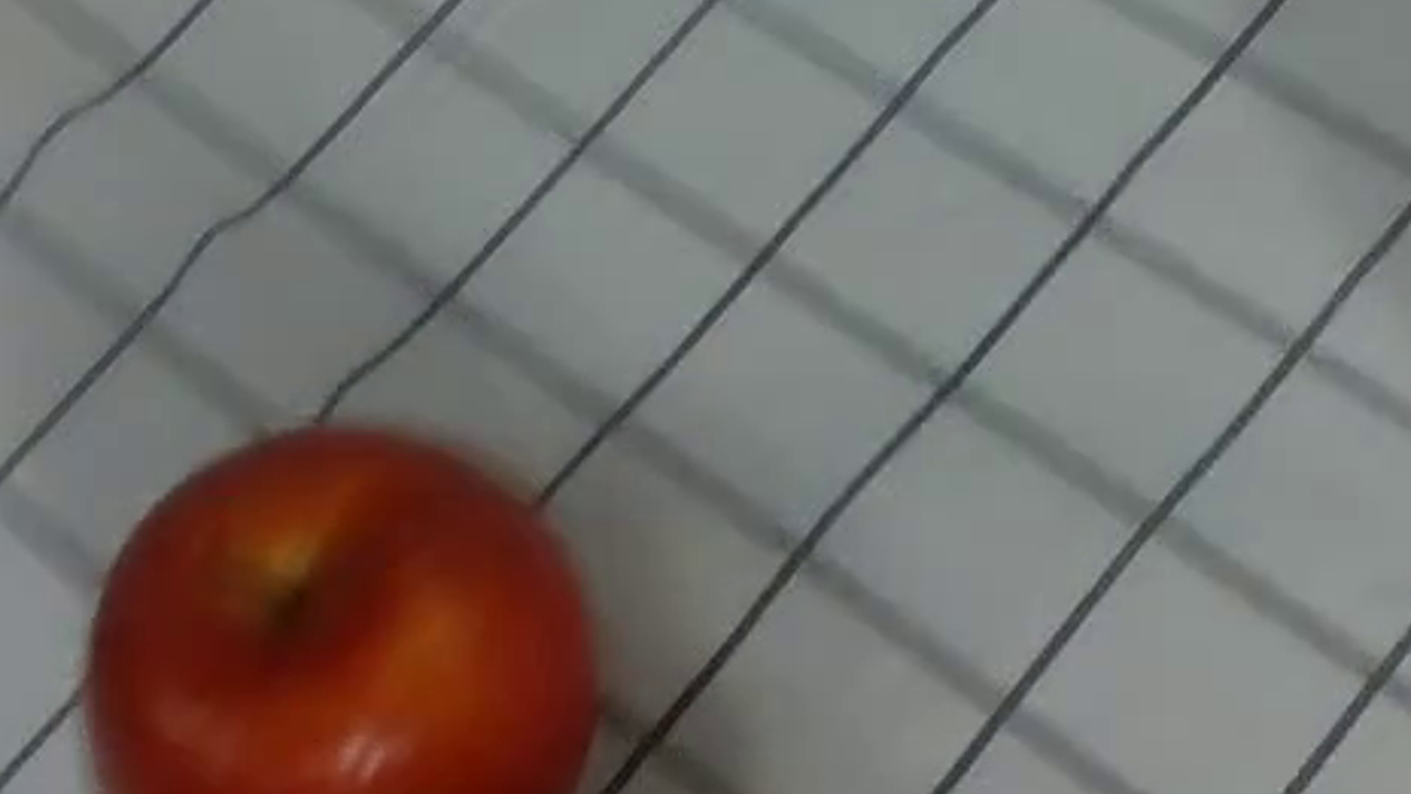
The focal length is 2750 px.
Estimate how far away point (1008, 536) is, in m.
0.494
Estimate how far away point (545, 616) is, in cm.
45.1
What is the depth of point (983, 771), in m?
0.473
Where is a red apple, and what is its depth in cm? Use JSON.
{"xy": [339, 637], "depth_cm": 43.2}
